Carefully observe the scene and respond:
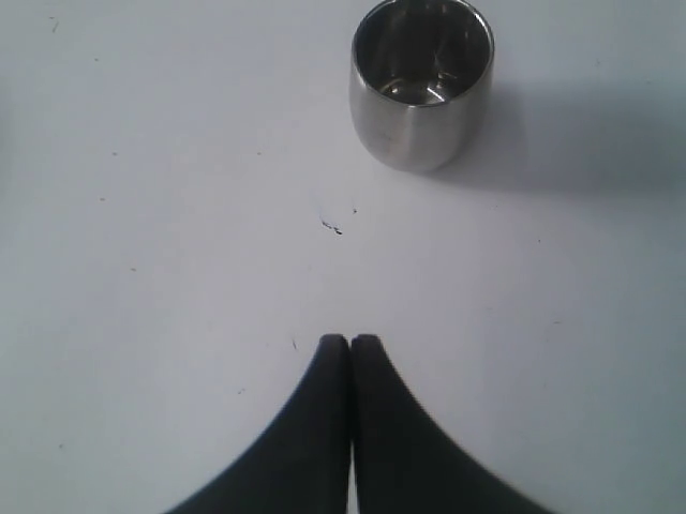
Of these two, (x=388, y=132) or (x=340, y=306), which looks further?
(x=340, y=306)

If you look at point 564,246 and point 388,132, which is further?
point 564,246

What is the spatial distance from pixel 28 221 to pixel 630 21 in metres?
0.403

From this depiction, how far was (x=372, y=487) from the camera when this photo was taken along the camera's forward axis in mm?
66

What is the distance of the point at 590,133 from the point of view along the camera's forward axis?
318 millimetres

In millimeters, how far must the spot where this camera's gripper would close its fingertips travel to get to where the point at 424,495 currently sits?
58

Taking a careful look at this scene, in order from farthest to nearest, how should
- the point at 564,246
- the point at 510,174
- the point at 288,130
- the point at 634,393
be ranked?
the point at 288,130 > the point at 510,174 > the point at 564,246 > the point at 634,393

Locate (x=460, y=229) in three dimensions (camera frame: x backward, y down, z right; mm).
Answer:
(-301, -2, 68)

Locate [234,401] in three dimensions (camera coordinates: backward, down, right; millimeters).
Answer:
(-275, 87, -55)

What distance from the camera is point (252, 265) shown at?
0.304 metres

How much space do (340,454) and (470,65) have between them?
0.244 meters

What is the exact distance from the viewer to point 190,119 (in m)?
0.349

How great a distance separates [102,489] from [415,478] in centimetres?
25.4

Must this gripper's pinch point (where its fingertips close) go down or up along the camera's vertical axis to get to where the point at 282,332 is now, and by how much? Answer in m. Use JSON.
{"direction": "down", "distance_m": 0.022}

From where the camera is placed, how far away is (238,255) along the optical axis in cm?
30.7

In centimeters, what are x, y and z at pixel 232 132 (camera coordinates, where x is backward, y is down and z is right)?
(-34.2, -6.5, -7.1)

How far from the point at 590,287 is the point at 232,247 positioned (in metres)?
0.199

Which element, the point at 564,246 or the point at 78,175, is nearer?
the point at 564,246

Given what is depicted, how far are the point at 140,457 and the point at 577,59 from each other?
1.127 feet

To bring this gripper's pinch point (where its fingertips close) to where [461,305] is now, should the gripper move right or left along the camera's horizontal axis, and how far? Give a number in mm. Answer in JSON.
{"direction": "right", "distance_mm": 63}

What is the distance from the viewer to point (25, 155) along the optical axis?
34.9cm

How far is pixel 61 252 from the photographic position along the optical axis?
318mm

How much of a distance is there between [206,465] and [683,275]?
0.264 m

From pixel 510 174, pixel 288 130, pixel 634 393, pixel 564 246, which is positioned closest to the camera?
pixel 634 393

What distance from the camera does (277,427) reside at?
0.260ft

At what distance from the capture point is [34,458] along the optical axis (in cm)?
27.2

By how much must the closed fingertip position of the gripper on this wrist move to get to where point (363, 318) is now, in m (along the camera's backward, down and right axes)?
(-0.166, 0.014, 0.011)
